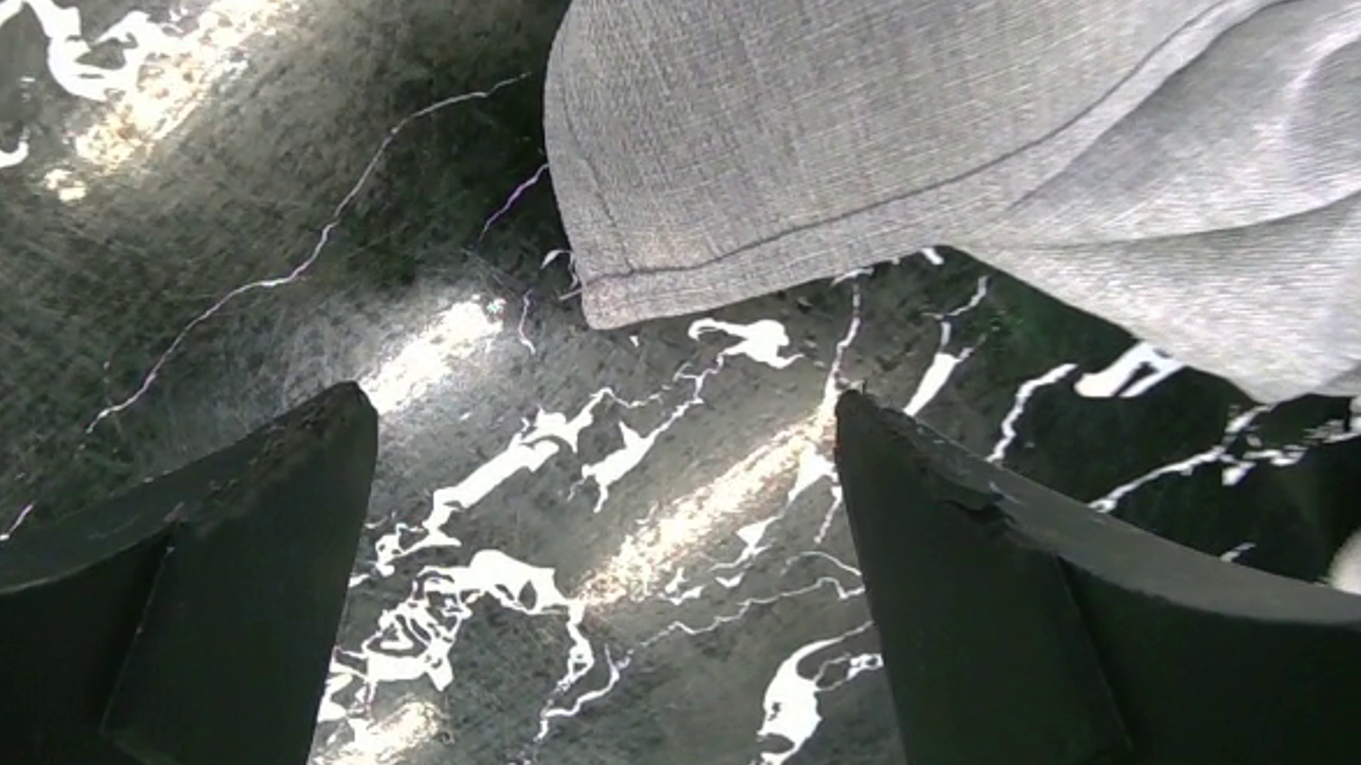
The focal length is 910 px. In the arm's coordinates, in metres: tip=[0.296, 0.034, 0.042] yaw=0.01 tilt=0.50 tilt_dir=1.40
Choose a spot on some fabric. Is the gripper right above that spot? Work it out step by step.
Fabric: pixel (1049, 42)
Going straight down, the gripper lands at: (596, 331)
Offset right in the picture ≈ 0.063 m
Offset up in the picture ≈ 0.059 m
Picture right, in the arm's axes = (cos(yaw), sin(yaw)) = (cos(0.01), sin(0.01)) = (1.000, 0.010)
Picture up, in the arm's axes = (-sin(yaw), cos(yaw)) = (-0.010, 1.000)
Move = offset right × picture right + offset up × picture up = 0.063 × (1.000, 0.010) + 0.059 × (-0.010, 1.000) = (0.062, 0.060) m
Goal = tip + move = (0.296, 0.034) + (0.062, 0.060) = (0.358, 0.094) m
Distance to move = √(0.062² + 0.060²) = 0.086 m
Lined up (within 0.02 m)? 0.086 ≥ 0.02, so no
